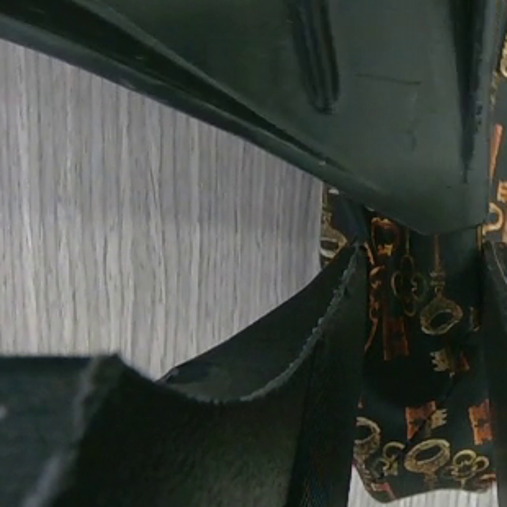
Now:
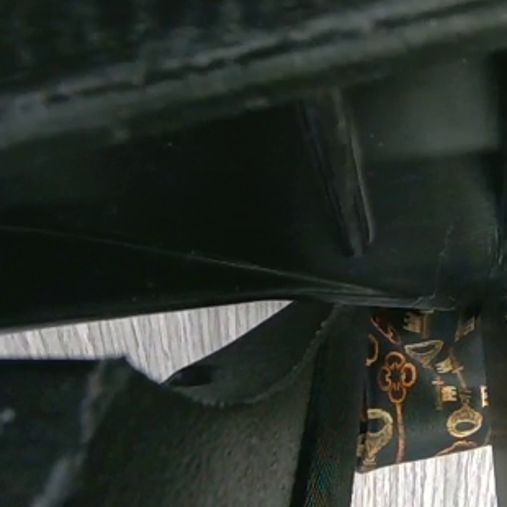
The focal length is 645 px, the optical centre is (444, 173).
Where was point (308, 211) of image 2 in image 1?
moved
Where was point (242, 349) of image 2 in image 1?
on the gripper
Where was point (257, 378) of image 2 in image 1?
on the gripper
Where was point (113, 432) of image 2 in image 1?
on the gripper
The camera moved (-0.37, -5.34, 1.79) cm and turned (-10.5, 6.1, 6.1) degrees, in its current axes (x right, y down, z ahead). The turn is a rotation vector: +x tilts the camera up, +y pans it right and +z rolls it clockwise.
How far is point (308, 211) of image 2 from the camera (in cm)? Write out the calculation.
In image 1: it moved, so can't triangulate
Depth ~ 7.6 cm
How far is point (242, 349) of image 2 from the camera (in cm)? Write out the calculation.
In image 1: it moves with the camera, so can't triangulate
Depth ~ 8.4 cm
